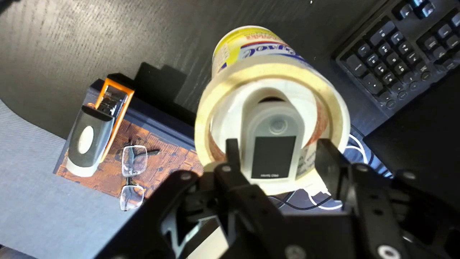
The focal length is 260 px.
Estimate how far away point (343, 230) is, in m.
0.089
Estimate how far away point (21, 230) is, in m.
0.908
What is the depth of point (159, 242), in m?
0.082
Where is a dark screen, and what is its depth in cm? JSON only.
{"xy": [273, 156], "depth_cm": 17.1}
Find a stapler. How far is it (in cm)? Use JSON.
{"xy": [94, 133], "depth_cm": 27.2}
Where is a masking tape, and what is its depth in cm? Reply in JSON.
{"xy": [205, 122], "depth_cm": 16.7}
